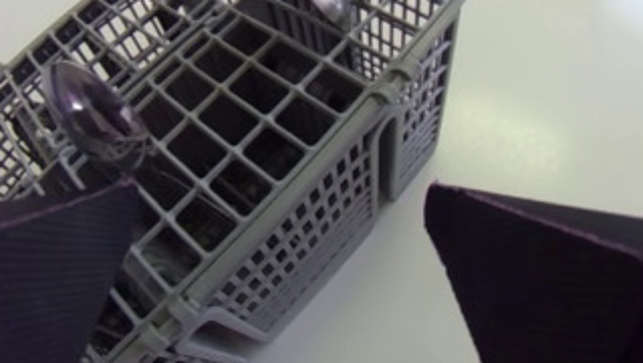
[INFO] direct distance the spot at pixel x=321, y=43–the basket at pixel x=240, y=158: 0.053 meters
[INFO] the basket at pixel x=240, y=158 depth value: 0.134 meters
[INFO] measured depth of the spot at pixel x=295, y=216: 0.146 meters
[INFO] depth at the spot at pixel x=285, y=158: 0.140 meters
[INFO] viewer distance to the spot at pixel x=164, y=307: 0.115 meters
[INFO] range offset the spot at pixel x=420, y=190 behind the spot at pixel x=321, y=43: 0.097 meters
